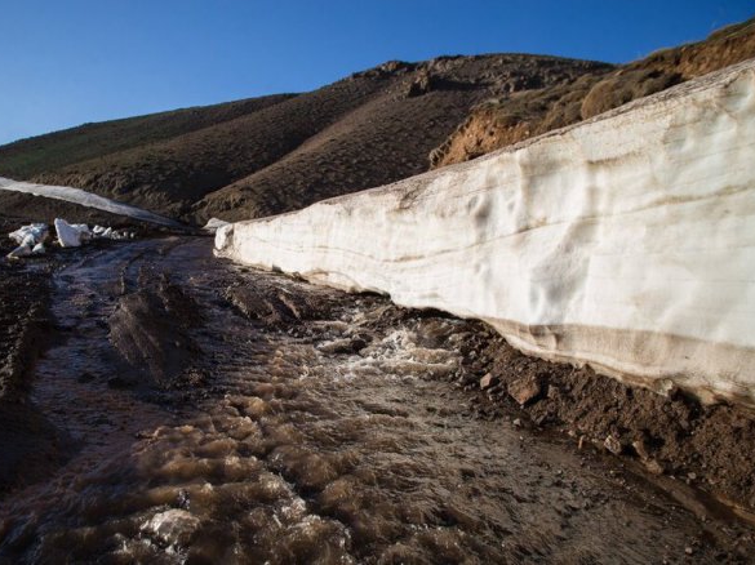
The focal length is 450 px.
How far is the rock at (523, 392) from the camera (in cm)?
309.4
